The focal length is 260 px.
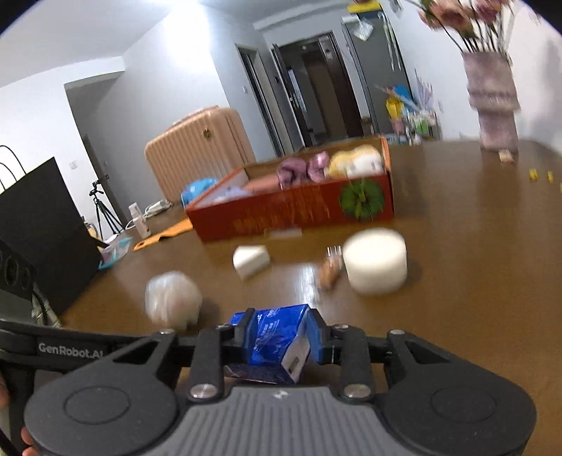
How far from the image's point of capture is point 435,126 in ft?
5.142

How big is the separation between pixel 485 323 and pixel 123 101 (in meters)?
4.155

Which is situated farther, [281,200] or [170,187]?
[170,187]

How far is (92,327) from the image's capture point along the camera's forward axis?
33.2cm

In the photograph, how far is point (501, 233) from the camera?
21.7cm

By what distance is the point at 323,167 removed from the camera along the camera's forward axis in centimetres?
47.0

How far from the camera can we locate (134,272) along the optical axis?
454 mm

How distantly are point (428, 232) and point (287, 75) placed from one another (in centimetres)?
456.2

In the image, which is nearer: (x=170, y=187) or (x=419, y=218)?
(x=419, y=218)

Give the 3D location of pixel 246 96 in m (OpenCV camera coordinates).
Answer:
(-0.468, -2.006, 2.915)

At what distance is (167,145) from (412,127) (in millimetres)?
1806

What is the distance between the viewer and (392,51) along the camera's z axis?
6.609ft

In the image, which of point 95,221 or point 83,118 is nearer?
point 95,221

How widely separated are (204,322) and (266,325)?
0.148 metres

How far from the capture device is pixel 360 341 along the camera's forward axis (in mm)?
87

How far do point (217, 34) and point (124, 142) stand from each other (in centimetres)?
204.8

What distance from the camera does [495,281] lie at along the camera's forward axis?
0.175 metres

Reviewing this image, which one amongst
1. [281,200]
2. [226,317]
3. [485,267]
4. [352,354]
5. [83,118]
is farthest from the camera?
[83,118]

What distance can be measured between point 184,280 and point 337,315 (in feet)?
0.506

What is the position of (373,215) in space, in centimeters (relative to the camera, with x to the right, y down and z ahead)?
(11.3, -4.7, 31.2)

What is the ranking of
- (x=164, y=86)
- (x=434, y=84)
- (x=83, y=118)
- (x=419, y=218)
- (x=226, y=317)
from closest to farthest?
(x=226, y=317) < (x=419, y=218) < (x=434, y=84) < (x=164, y=86) < (x=83, y=118)

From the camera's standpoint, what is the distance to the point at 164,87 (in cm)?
251.3

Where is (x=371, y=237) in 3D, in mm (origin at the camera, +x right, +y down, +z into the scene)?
(85, -15, 241)
